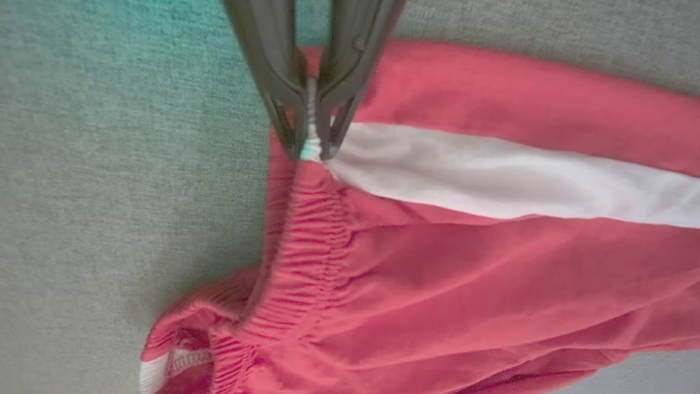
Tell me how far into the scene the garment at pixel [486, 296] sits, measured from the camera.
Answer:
5.8 inches
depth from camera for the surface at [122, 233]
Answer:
5.1 inches
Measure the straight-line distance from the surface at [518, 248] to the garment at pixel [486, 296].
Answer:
1.0 inches
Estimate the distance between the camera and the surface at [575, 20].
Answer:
4.3 inches
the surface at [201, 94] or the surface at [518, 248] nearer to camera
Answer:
the surface at [201, 94]
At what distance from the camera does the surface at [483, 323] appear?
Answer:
5.8 inches
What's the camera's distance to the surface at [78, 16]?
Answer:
3.4 inches
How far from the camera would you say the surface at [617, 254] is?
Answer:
6.2 inches
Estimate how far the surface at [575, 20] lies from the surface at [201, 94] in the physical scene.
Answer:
4.6 inches
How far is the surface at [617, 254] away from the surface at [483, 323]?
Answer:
2.6 inches
